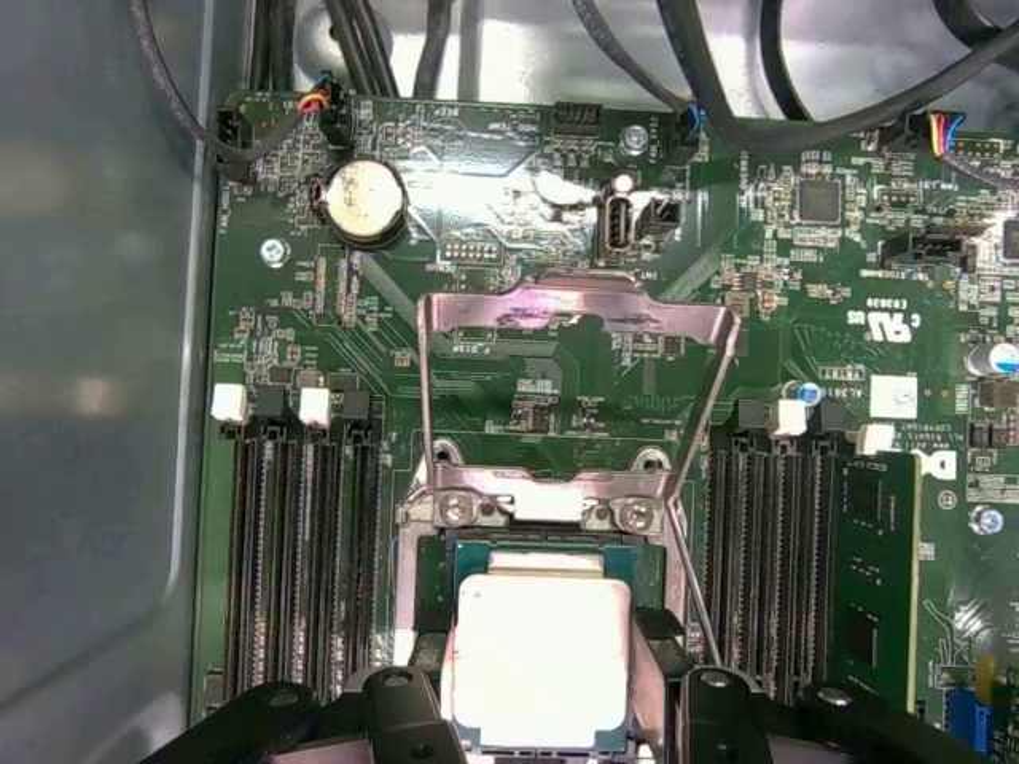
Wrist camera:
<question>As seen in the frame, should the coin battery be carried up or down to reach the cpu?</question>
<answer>down</answer>
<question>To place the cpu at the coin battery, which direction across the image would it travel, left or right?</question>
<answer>left</answer>
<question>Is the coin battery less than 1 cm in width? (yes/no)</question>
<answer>no</answer>
